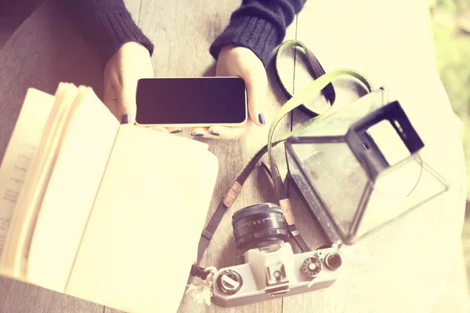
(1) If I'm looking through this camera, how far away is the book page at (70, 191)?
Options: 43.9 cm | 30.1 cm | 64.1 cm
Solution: 43.9 cm
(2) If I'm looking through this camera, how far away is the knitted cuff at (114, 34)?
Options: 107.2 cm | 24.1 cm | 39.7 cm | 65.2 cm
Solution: 65.2 cm
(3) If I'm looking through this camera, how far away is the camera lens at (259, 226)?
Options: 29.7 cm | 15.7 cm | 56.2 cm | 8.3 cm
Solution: 56.2 cm
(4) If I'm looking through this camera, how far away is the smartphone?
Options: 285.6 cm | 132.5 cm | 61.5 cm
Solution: 61.5 cm
